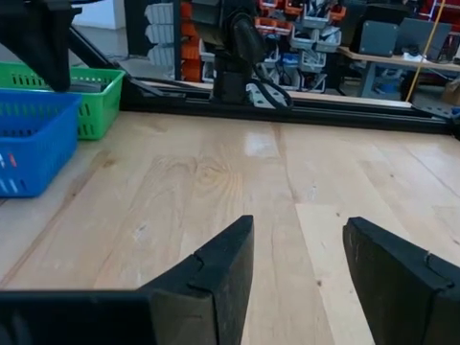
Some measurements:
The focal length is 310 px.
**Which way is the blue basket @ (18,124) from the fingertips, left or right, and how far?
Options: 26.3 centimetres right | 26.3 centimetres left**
26.3 centimetres left

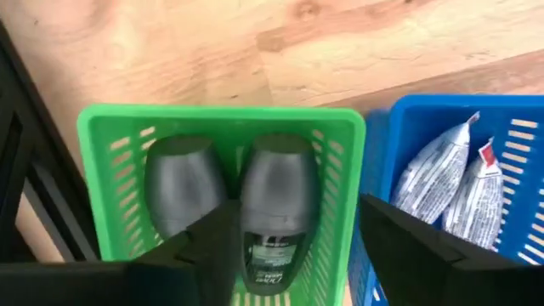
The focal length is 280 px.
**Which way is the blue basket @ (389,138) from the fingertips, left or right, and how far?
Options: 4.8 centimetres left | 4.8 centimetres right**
4.8 centimetres right

